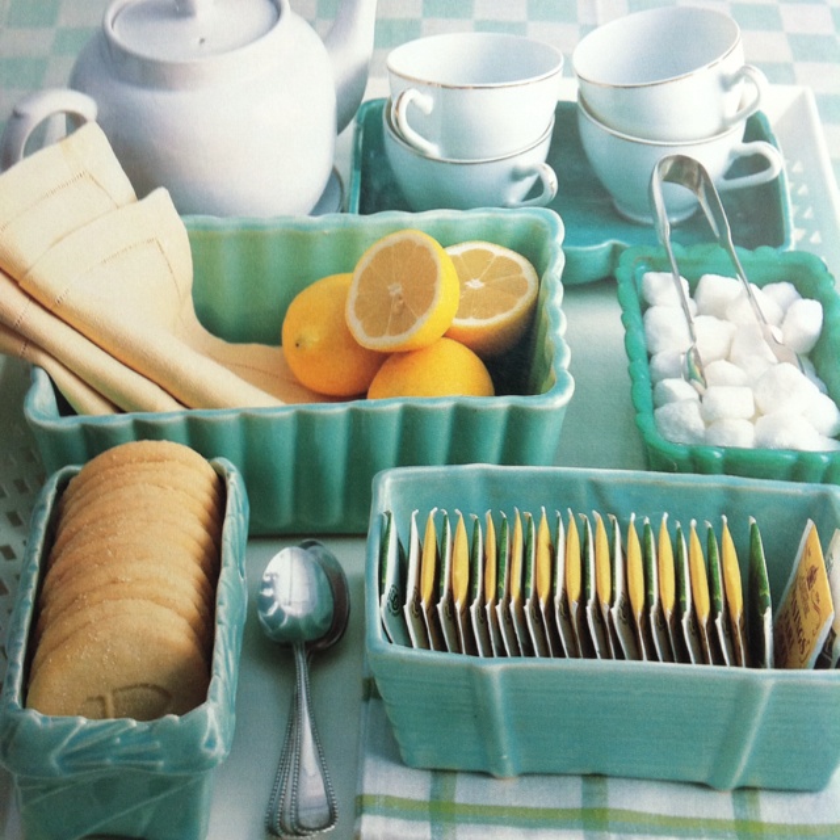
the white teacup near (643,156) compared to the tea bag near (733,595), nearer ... The tea bag.
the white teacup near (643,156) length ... 93 mm.
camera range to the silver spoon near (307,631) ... 623 mm.
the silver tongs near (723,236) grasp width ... 30 mm.
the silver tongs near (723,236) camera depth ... 727 mm.
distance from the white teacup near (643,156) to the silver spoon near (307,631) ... 294 mm.
